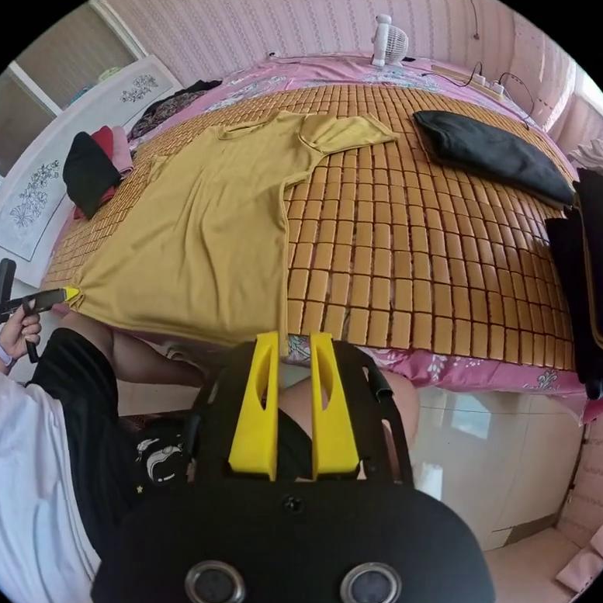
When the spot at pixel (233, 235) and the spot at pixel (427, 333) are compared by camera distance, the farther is the spot at pixel (233, 235).
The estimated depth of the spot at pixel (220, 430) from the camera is 6 cm.
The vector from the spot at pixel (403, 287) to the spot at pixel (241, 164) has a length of 34 cm.
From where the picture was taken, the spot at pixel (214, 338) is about 24 cm away.
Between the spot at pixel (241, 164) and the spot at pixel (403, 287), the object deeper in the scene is the spot at pixel (241, 164).
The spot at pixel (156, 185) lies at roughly 41 cm from the camera.
